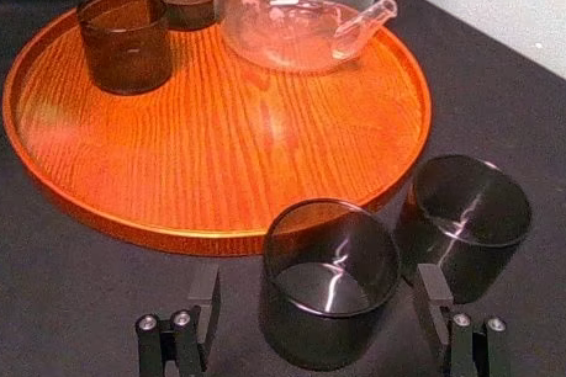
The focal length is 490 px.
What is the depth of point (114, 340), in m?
0.24
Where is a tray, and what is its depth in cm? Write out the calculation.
Location: (184, 168)
Opposite edges: (5, 124), (422, 149)
Size in the image = √((422 − 5)² + (149 − 124)²) = 418 px
True size ≈ 28.7 cm
Depth = focal length × true size / size in the image = 490 × 28.7 / 418 = 33.6 cm
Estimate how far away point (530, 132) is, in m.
0.40
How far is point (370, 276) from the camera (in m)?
0.27
